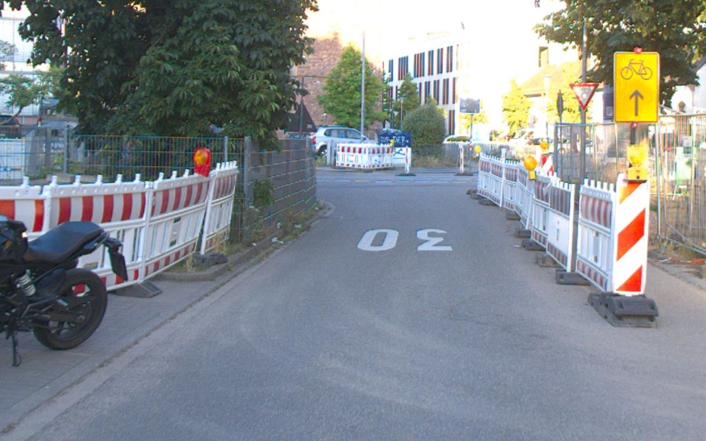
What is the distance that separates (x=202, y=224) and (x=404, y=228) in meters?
6.87

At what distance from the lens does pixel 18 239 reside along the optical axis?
7.23m

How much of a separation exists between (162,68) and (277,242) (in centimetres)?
327

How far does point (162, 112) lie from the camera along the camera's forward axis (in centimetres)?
1564

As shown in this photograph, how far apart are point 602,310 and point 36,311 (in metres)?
5.18

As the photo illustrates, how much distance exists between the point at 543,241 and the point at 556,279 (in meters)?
3.59

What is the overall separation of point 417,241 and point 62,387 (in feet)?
33.7

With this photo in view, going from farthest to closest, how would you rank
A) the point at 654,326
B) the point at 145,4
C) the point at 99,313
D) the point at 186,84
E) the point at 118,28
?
the point at 145,4
the point at 118,28
the point at 186,84
the point at 654,326
the point at 99,313

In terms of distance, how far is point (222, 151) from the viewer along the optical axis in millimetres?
15641

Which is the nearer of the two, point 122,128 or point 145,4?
point 122,128

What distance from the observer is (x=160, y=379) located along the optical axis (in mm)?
7394

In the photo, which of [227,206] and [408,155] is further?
[408,155]

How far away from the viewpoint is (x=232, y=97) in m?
16.1

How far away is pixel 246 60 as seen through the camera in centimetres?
1612

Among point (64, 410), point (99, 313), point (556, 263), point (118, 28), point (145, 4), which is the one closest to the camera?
point (64, 410)

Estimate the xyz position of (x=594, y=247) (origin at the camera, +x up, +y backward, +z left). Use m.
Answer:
(-0.29, -12.03, -2.67)

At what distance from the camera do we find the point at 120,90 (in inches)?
723

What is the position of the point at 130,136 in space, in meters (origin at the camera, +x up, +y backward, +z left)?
(1.14, -15.73, 3.13)

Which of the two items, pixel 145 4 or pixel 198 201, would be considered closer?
pixel 198 201

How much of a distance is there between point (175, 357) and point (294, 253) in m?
7.48

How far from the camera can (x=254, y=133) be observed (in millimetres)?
15865

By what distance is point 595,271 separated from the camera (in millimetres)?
11755

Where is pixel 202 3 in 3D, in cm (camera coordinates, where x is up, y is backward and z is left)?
(296, -1572, 215)
